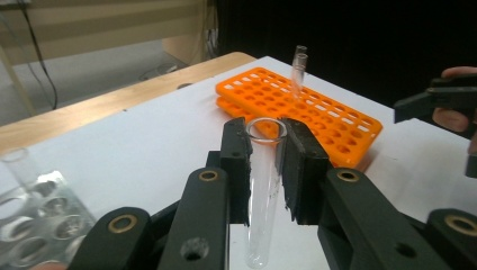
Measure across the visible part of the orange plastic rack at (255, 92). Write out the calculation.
Actual size ≈ 24.1 cm
Edges: (225, 80), (367, 148)
Size in the image = √((367 − 225)² + (148 − 80)²) = 157 px
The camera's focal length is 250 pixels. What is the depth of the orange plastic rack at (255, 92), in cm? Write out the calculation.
Depth = focal length × actual size ÷ size in the image = 250 × 24.1 ÷ 157 = 38.4 cm
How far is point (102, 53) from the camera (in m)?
2.09
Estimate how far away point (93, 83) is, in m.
1.70
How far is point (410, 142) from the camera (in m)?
0.41
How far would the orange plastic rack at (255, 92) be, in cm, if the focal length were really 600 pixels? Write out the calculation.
Depth = focal length × actual size ÷ size in the image = 600 × 24.1 ÷ 157 = 92.1 cm
